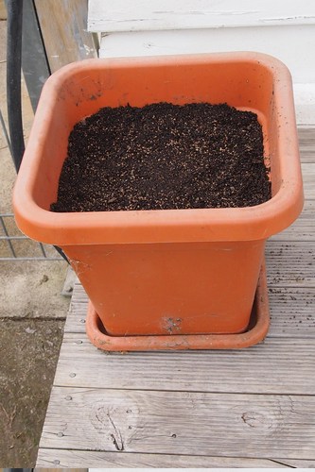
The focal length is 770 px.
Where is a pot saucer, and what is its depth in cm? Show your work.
Position in the image: (186, 340)
Edge pixels: (92, 342), (268, 321)
Apparent span = √((268 - 92)² + (342 - 321)²) = 177 px
Physical span ≈ 28.1 cm
Distance = focal length × physical span / apparent span = 770 × 28.1 / 177 = 122.2 cm
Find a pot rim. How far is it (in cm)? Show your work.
Position in the image: (164, 219)
Edge pixels: (13, 196), (297, 160)
Apparent span = √((297 - 13)² + (196 - 160)²) = 286 px
Physical span ≈ 37.8 cm
Distance = focal length × physical span / apparent span = 770 × 37.8 / 286 = 101.8 cm
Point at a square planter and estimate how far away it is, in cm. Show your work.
Position in the image: (164, 243)
Edge pixels: (158, 333), (169, 59)
Apparent span = √((169 - 158)² + (333 - 59)²) = 274 px
Physical span ≈ 40.4 cm
Distance = focal length × physical span / apparent span = 770 × 40.4 / 274 = 113.5 cm
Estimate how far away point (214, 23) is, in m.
1.565
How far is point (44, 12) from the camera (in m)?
1.468
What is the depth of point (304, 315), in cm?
124.9
